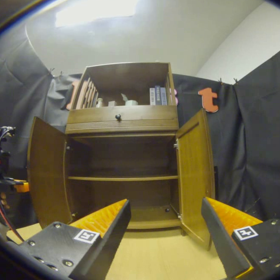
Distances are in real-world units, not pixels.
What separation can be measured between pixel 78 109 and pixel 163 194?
821 millimetres

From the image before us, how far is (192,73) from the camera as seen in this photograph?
2.70m

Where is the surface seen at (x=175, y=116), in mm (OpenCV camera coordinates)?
(173, -134, 645)

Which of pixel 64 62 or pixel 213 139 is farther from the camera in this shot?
pixel 64 62

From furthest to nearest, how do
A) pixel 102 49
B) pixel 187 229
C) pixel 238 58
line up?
1. pixel 102 49
2. pixel 238 58
3. pixel 187 229

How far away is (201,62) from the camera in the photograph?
2.32 metres

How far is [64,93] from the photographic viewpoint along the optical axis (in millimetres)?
979

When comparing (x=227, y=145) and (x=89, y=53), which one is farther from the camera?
(x=89, y=53)

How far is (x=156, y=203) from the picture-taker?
88.1cm

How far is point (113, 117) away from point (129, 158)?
398mm

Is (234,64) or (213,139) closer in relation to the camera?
(213,139)

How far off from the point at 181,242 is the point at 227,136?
1.00 metres

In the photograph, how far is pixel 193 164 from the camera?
0.43 metres

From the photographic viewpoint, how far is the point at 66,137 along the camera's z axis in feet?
1.98

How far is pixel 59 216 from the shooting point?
43.8cm

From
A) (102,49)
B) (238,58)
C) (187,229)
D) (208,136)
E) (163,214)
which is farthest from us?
(102,49)

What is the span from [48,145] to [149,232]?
2.334 feet

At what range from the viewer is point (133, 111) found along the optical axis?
0.65m

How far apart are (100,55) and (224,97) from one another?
2.34 metres

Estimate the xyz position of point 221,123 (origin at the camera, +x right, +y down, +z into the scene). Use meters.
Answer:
(0.713, -0.176, 1.056)

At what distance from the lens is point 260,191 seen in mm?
723

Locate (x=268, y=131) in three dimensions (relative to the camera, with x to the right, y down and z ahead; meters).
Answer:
(1.016, -0.092, 0.742)

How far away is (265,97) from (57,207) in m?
1.69
